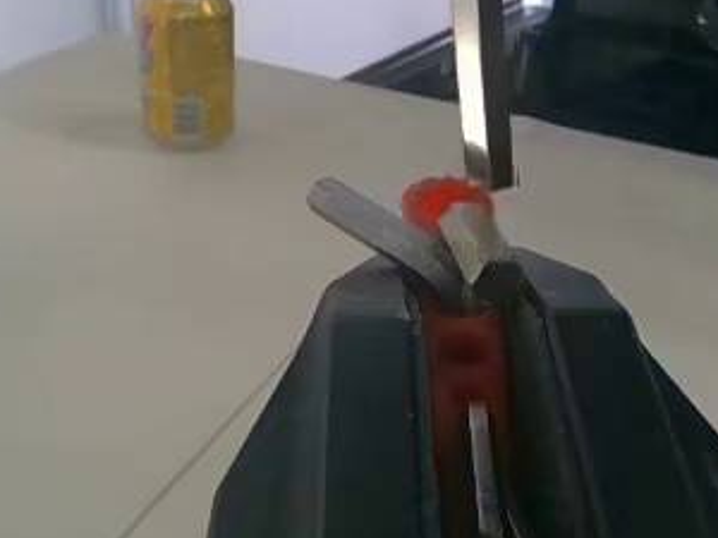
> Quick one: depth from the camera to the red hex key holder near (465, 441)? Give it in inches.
3.0 inches
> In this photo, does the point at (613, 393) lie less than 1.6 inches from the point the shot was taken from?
no
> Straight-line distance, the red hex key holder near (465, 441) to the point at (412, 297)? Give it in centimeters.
1.3 centimeters
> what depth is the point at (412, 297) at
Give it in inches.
3.2 inches
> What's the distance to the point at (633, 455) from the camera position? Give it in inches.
2.5 inches
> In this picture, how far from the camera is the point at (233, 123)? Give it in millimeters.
679 millimeters
